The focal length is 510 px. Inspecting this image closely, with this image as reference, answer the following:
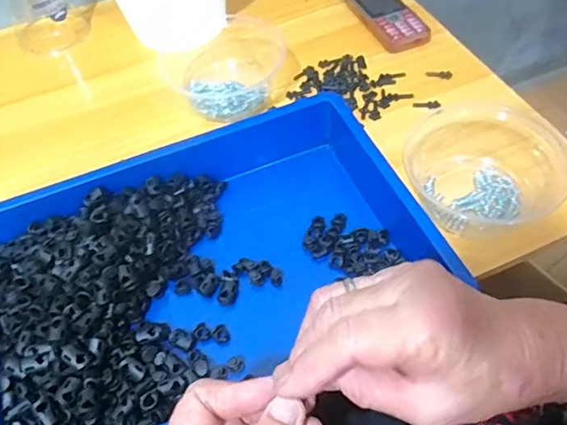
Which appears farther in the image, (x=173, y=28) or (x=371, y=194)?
(x=173, y=28)

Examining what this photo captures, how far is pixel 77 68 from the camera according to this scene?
690mm

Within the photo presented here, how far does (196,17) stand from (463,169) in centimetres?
38.6

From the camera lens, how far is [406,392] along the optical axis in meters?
0.251

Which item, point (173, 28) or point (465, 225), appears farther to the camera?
point (173, 28)

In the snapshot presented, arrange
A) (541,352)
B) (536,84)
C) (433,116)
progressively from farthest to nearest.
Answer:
(536,84)
(433,116)
(541,352)

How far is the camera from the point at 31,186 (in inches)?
21.66

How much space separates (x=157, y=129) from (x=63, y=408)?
32.8 cm

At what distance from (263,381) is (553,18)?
125.2 cm

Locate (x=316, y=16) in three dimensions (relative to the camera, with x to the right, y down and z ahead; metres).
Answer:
(0.044, -0.259, 0.676)

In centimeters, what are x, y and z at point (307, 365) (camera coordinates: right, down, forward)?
(1.2, 7.3, 24.3)

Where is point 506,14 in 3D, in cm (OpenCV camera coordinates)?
(48.6, -43.2, 110.6)

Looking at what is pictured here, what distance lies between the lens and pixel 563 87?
1314mm

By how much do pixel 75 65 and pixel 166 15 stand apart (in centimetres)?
15.0

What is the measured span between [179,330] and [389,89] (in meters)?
0.351

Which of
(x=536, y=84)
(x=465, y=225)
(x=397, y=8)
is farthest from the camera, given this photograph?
(x=536, y=84)

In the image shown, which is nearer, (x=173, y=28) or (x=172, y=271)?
(x=172, y=271)

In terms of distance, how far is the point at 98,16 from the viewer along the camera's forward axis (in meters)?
0.711

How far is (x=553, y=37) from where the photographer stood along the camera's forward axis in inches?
48.84

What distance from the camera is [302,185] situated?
503mm

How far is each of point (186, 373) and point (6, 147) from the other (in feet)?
1.225

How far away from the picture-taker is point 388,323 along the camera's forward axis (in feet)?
0.755

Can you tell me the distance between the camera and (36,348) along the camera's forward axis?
38.7 centimetres
